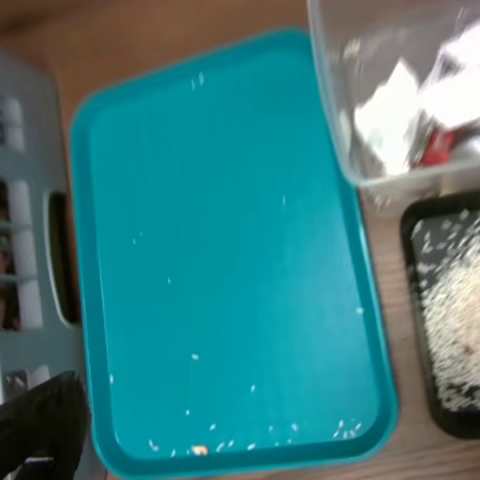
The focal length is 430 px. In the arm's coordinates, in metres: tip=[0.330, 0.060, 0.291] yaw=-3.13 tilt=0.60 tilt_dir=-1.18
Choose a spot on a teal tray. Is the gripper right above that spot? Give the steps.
Teal tray: pixel (238, 364)
Spot straight below the gripper: (376, 319)
Gap right in the picture ≈ -0.132 m
Gap up in the picture ≈ -0.046 m
Picture right, in the arm's axes = (cos(yaw), sin(yaw)) = (cos(-3.13), sin(-3.13)) = (-1.000, -0.012)
Picture up, in the arm's axes = (-sin(yaw), cos(yaw)) = (0.012, -1.000)
Move = gap right · picture right + gap up · picture up = -0.132 · (-1.000, -0.012) + (-0.046) · (0.012, -1.000) = (0.131, 0.048) m
New position = tip + move = (0.330, 0.060) + (0.131, 0.048) = (0.461, 0.108) m
Distance to move = √(0.131² + 0.048²) = 0.140 m
Lined up (within 0.02 m)? 0.140 ≥ 0.02, so no
